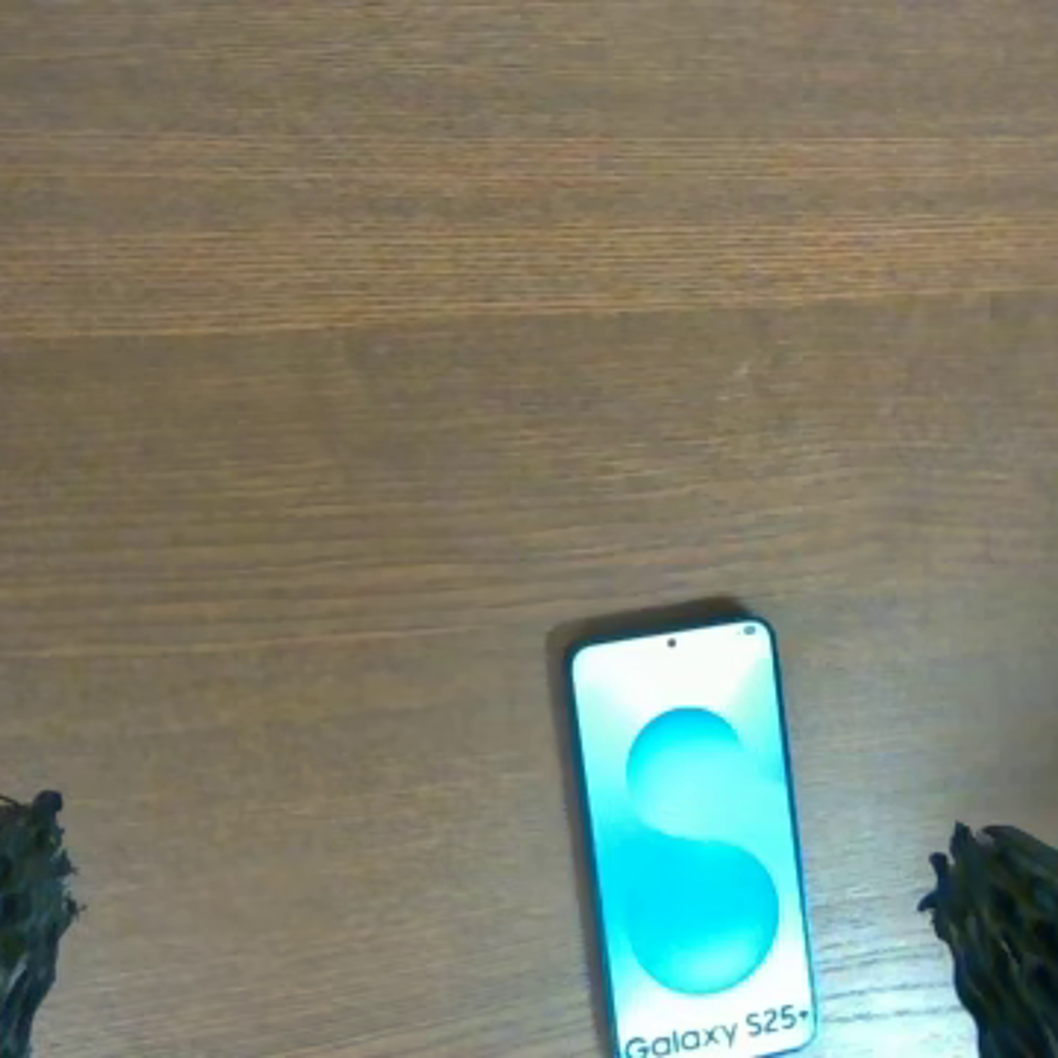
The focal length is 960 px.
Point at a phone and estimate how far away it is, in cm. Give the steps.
Location: (680, 730)
Edges: (590, 854), (795, 832)
Apparent size = sqrt((795 - 590)**2 + (854 - 832)**2) = 206 px
Actual size ~ 7.4 cm
Depth = focal length * actual size / apparent size = 960 * 7.4 / 206 = 34.5 cm
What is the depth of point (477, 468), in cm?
32.6
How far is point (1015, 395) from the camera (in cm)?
36.1
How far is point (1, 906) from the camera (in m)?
0.09
